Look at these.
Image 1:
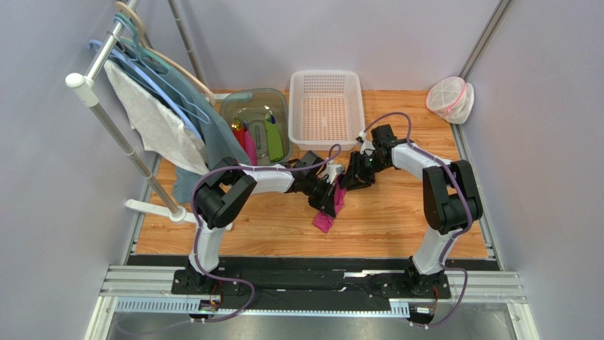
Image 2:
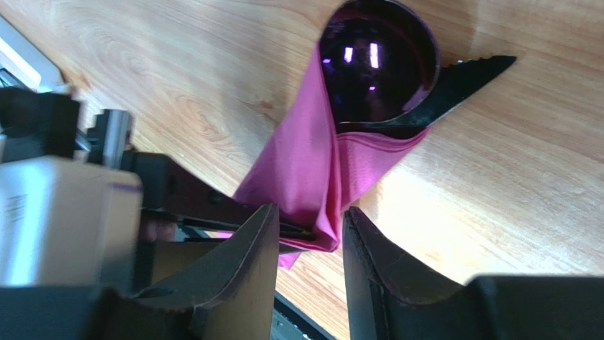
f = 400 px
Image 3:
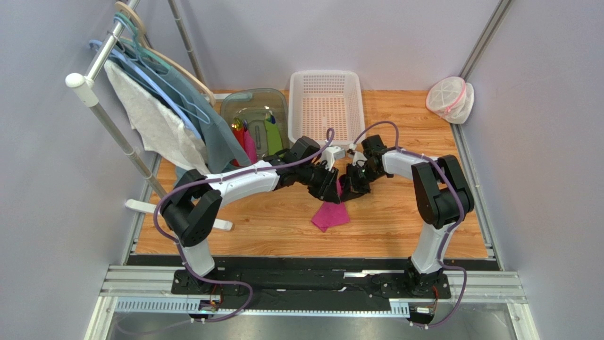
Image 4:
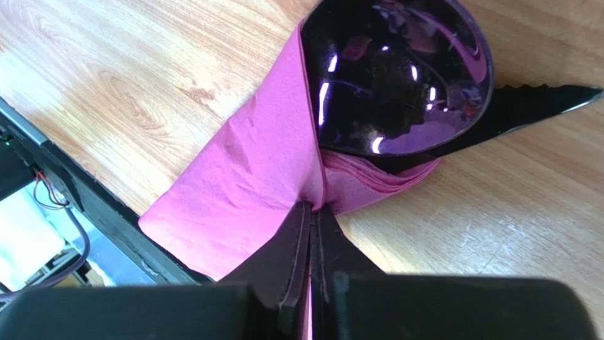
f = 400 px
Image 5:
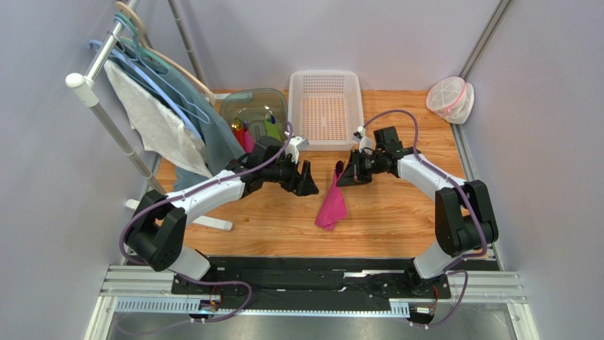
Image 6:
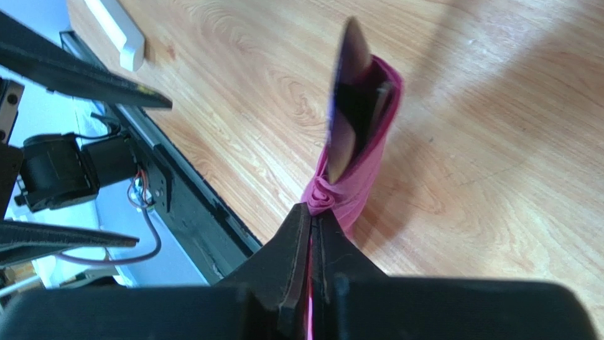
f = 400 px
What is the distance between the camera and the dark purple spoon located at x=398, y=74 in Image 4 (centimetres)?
8.7
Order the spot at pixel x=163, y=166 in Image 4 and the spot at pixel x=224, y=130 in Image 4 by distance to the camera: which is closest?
spot at pixel x=224, y=130 in Image 4
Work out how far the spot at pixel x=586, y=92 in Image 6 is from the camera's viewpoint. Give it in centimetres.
14.7
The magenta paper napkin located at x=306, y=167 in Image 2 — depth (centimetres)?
18.6
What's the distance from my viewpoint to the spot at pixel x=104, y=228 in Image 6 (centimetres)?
96.9
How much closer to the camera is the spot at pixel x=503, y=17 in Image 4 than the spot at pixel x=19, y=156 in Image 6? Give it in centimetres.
14.2
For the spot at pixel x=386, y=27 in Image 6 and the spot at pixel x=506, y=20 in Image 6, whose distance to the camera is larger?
spot at pixel x=386, y=27 in Image 6
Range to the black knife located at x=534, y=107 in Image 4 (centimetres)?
7.7
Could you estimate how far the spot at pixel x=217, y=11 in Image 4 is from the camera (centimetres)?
12.3
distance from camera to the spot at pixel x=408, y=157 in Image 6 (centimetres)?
22.2
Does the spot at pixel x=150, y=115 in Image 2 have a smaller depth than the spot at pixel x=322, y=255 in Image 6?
No
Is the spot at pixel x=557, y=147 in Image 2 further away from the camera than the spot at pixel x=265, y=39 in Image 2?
No
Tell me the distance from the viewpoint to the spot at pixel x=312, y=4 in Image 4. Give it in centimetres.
9.8
